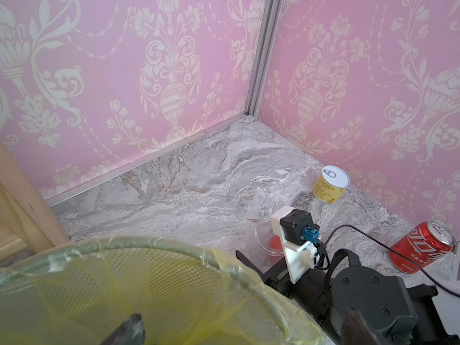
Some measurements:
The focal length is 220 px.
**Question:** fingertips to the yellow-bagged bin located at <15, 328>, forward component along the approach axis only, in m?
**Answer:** 0.02 metres

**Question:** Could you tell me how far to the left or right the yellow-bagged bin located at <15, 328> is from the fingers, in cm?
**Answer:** left: 14 centimetres

